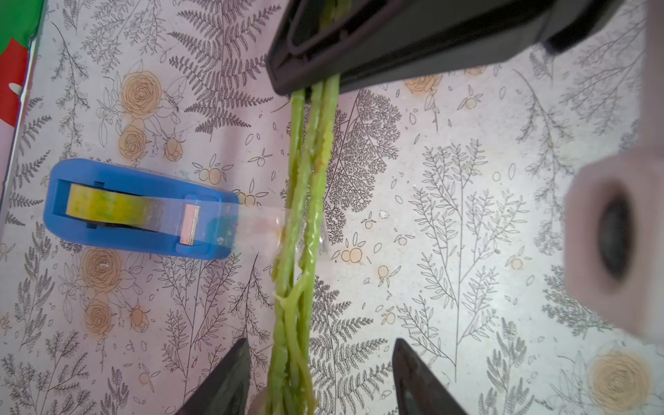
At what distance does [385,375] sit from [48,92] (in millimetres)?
362

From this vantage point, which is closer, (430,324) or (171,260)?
(430,324)

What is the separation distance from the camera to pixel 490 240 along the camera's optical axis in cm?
16.7

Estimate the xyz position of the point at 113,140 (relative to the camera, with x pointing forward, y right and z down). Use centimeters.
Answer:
(19.8, -18.0, -6.0)

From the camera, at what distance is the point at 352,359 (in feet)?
0.57

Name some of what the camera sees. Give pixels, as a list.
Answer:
- clear strip [261,223]

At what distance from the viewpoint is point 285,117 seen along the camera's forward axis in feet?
0.60

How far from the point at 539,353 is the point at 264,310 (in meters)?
0.20

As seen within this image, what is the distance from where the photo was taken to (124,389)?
0.19 m

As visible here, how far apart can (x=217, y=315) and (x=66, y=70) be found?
0.793ft

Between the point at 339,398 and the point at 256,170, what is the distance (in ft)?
0.57

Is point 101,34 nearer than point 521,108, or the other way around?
point 521,108

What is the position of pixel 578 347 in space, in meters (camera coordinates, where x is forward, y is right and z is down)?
(0.160, 0.175, 0.085)

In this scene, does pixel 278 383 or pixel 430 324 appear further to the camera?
pixel 430 324

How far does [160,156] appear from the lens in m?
0.19

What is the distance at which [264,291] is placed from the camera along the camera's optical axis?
0.18m

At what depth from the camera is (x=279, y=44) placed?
83 mm

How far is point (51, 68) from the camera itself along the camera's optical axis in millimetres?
206
